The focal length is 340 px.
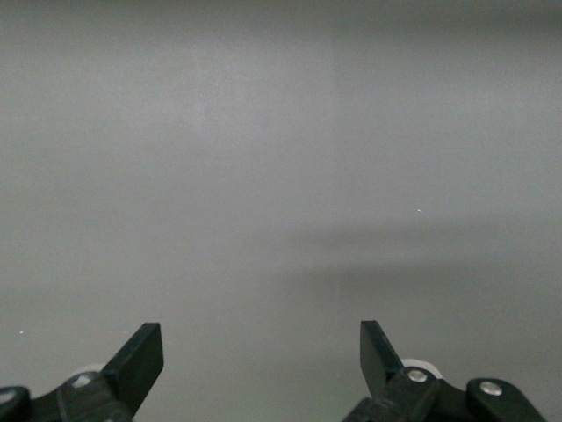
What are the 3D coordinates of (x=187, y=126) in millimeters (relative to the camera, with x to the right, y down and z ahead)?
(-153, -140, 539)

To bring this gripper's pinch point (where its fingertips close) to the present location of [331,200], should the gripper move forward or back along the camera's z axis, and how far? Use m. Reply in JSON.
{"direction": "forward", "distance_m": 0.394}

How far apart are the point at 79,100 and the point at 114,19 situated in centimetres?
13.5

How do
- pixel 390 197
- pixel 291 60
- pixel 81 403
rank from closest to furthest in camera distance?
1. pixel 81 403
2. pixel 291 60
3. pixel 390 197

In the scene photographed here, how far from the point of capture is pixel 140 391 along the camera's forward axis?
0.422ft

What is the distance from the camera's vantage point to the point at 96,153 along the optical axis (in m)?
0.547

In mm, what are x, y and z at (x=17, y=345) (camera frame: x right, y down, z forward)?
(-481, 235, 610)

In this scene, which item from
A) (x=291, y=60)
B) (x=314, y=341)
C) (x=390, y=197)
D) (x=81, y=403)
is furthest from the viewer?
(x=314, y=341)

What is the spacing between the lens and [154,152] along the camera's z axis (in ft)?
1.793

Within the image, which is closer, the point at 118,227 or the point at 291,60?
the point at 291,60

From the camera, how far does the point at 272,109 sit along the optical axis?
533 millimetres

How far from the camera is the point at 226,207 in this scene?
562mm

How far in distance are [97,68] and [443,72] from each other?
1.757 feet

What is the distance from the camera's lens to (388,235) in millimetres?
568

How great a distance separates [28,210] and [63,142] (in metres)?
0.132

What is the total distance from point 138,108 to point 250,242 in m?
0.278

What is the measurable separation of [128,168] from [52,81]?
0.571 ft

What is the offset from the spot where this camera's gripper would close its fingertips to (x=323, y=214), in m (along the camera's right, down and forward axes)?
(0.076, -0.062, 0.399)

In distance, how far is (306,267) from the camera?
1.901 ft

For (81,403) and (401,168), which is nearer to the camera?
(81,403)

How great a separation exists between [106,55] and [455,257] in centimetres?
64.9

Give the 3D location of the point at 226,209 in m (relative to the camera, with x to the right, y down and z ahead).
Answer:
(-0.095, -0.008, 0.563)

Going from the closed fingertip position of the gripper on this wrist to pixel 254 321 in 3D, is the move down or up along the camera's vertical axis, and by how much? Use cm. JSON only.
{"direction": "down", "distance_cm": 12.5}

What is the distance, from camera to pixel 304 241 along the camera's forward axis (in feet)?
1.874

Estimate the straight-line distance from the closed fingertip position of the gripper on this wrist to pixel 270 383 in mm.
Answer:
520

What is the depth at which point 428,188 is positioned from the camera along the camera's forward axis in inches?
21.80

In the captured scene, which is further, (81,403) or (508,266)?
(508,266)
